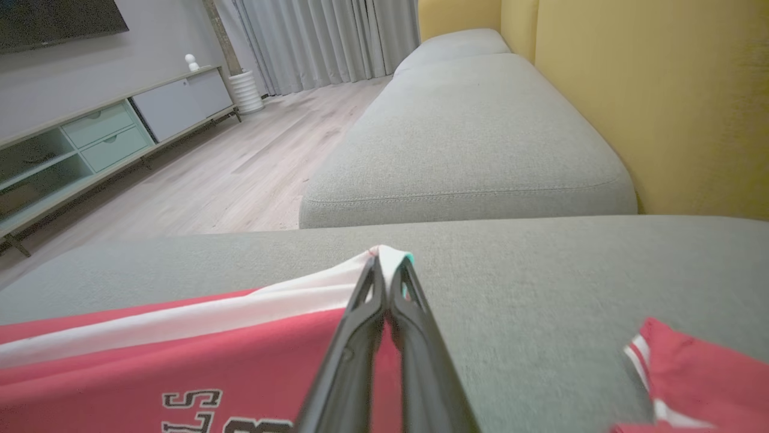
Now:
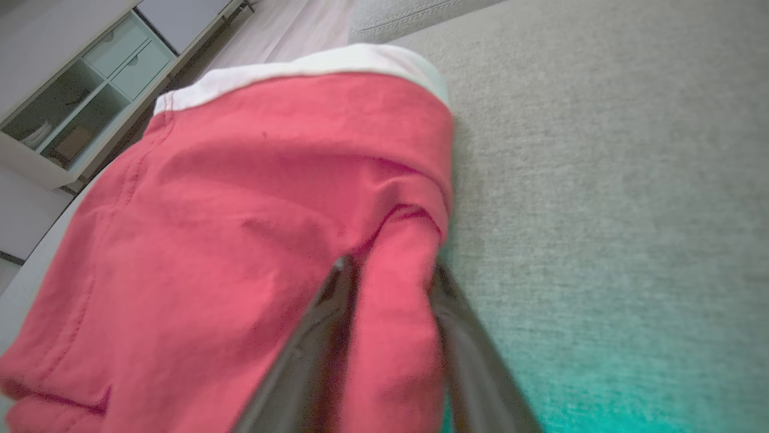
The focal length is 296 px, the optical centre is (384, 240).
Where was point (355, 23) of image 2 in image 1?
[307, 193]
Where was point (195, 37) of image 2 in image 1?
[179, 132]
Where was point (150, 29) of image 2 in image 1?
[137, 117]
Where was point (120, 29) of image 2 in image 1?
[108, 111]
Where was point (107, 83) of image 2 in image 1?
[76, 153]
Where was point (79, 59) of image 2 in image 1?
[57, 127]
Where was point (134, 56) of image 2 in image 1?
[113, 136]
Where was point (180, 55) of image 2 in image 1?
[159, 143]
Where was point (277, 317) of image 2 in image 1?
out of view
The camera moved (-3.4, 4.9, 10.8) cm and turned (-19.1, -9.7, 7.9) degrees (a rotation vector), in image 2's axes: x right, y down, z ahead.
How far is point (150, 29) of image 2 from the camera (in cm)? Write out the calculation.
Match in image 1: (137, 117)
Lens distortion: too large to triangulate
Estimated depth ≈ 170.7 cm
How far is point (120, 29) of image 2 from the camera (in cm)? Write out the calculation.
Match in image 1: (108, 111)
Lens distortion: too large to triangulate
Estimated depth ≈ 156.7 cm
